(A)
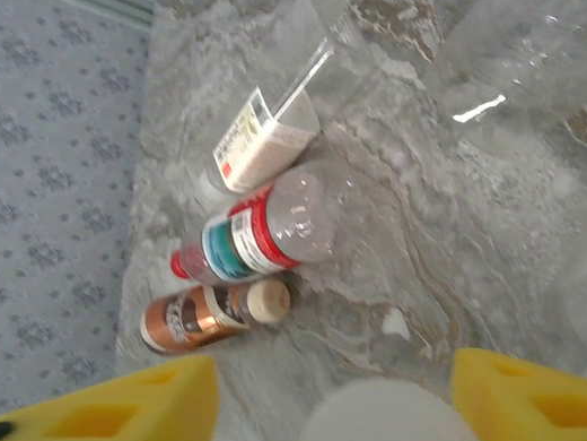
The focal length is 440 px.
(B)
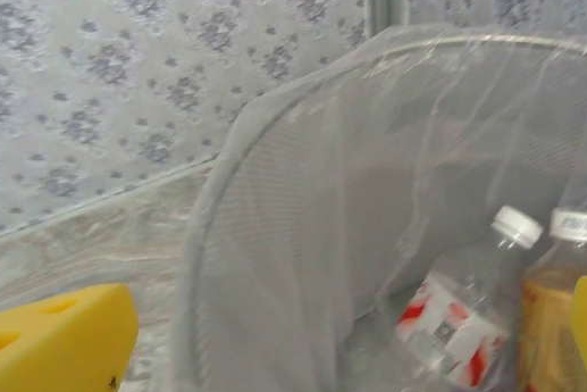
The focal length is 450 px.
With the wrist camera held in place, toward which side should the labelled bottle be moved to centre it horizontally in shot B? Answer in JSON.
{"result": "left"}
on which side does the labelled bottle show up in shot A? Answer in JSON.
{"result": "left"}
